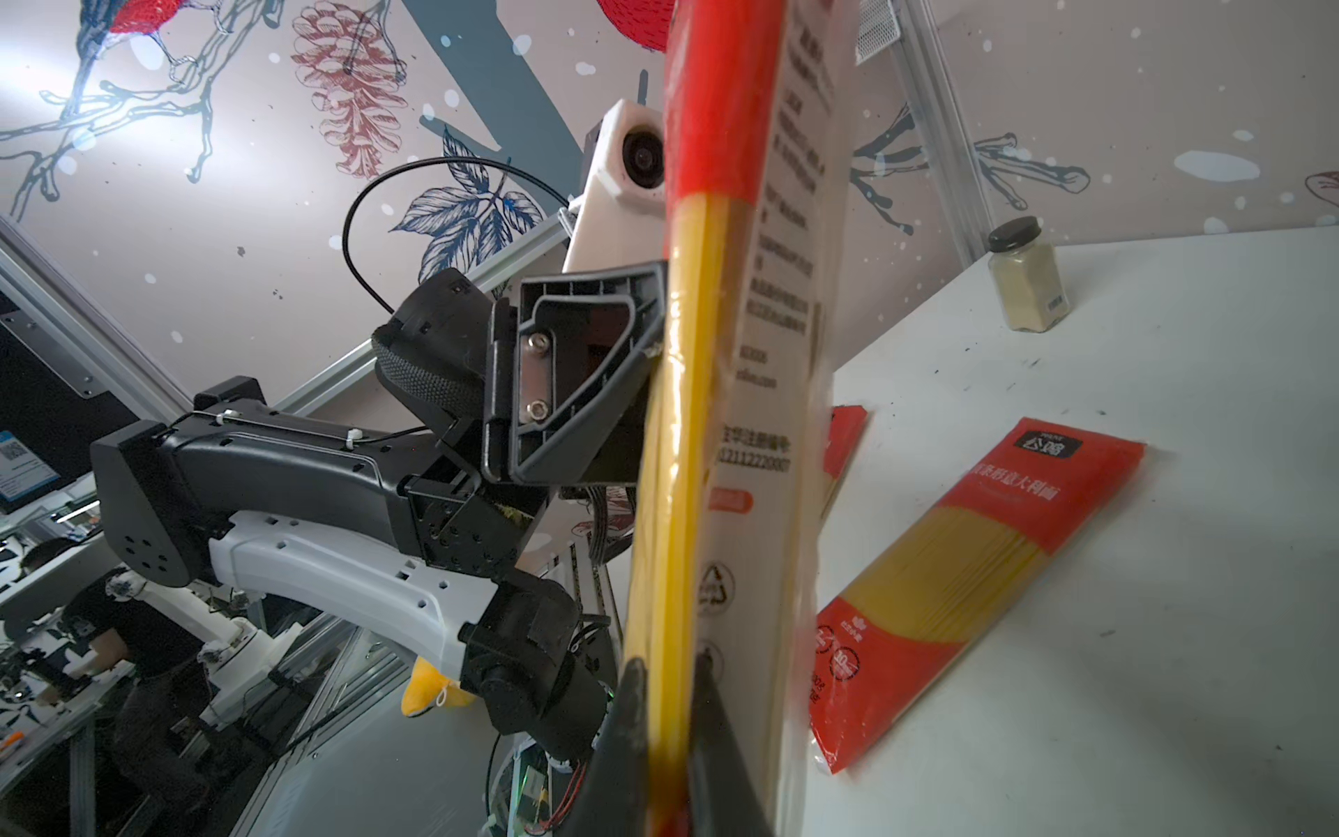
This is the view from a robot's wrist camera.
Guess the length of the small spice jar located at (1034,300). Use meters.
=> 0.113
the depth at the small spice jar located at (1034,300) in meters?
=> 0.482
